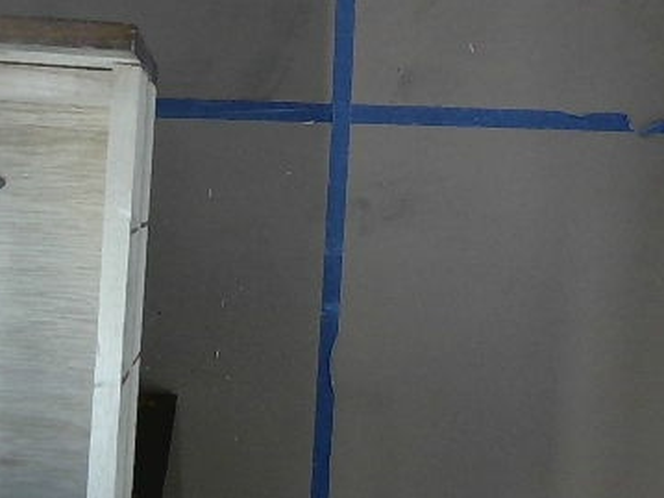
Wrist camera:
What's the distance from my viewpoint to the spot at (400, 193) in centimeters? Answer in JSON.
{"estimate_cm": 45.7}

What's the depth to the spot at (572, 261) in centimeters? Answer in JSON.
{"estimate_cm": 47.6}

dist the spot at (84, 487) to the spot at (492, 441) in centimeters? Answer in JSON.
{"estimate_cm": 24.5}

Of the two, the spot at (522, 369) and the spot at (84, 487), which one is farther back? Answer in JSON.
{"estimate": "spot at (522, 369)"}

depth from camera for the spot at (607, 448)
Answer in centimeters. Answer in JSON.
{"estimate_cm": 50.2}

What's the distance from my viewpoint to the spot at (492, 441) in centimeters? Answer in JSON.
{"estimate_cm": 49.3}

